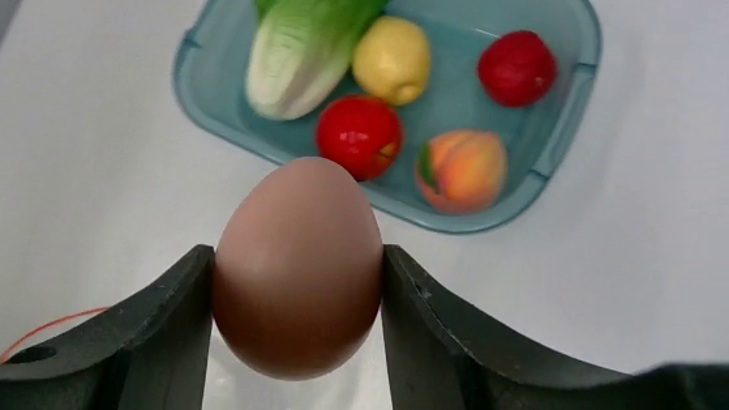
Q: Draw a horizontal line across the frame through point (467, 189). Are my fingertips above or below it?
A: below
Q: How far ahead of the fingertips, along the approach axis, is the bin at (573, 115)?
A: 22.1 cm
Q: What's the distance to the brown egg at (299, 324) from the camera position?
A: 12.0 cm
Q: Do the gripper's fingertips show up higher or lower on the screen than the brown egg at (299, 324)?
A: higher
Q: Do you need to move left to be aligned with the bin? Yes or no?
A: no
